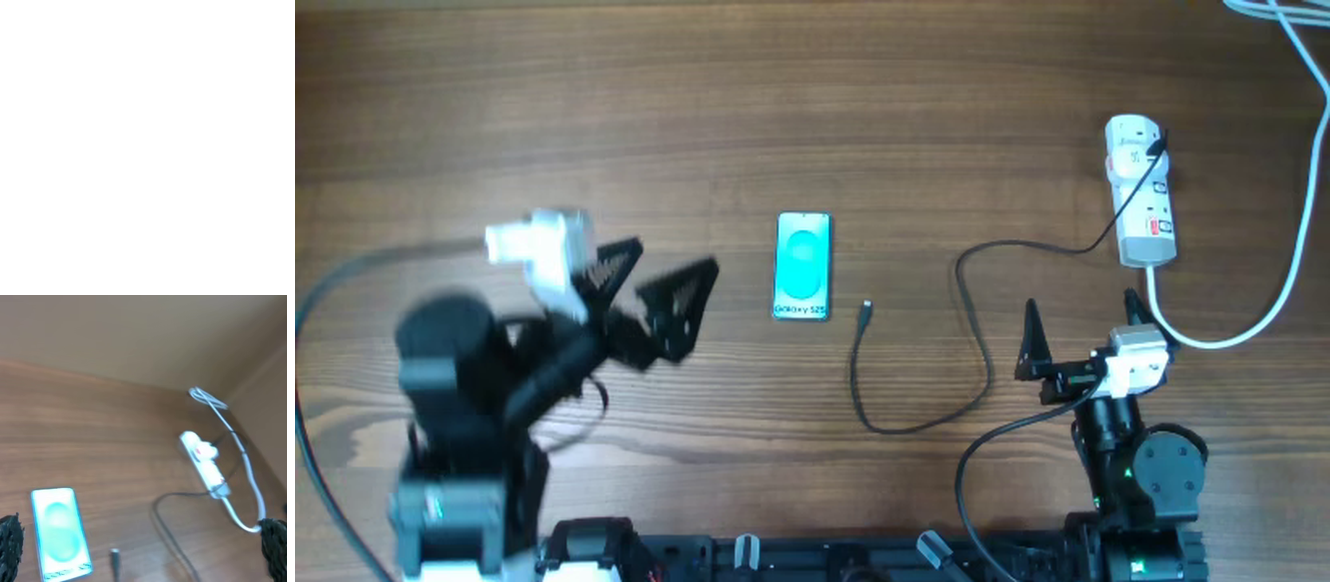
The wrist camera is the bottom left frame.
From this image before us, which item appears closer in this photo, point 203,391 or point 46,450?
point 46,450

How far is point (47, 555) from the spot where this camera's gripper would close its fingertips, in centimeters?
33.5

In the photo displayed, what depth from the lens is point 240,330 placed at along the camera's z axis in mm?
813

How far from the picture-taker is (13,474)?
42.5cm

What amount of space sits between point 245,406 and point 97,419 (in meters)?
0.688

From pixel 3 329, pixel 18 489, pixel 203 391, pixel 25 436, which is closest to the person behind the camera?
pixel 18 489

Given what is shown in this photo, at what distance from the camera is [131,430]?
2.177 ft

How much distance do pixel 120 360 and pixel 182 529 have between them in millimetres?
470

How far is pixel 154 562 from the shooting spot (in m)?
0.459

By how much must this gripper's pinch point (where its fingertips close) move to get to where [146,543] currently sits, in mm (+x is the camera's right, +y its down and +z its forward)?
(5, 160, 381)

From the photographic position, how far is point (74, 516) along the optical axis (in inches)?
16.79

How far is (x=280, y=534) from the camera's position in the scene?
0.286 feet

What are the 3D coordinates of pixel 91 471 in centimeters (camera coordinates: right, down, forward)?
(-10.2, 6.6, 51.5)

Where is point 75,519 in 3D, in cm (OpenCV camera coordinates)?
(-11.2, 13.3, 42.4)

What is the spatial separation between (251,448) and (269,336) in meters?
0.406

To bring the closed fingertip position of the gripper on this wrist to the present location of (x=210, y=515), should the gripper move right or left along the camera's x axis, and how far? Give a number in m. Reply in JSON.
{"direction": "right", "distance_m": 0.162}

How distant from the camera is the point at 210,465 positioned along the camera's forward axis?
70.5 cm

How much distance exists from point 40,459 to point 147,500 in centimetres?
22.9

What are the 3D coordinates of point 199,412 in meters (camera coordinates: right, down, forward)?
(0.201, -0.094, 0.936)

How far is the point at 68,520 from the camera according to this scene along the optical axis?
16.39 inches

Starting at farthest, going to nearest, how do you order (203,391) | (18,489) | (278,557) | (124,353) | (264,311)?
(203,391), (264,311), (124,353), (18,489), (278,557)

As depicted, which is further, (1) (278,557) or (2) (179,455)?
(2) (179,455)

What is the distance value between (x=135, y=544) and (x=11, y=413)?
34.2 cm

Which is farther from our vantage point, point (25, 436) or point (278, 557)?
point (25, 436)

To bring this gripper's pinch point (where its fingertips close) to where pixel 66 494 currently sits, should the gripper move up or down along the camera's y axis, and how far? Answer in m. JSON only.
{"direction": "down", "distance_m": 0.061}

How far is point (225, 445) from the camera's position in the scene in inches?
35.01

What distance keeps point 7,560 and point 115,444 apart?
513 millimetres
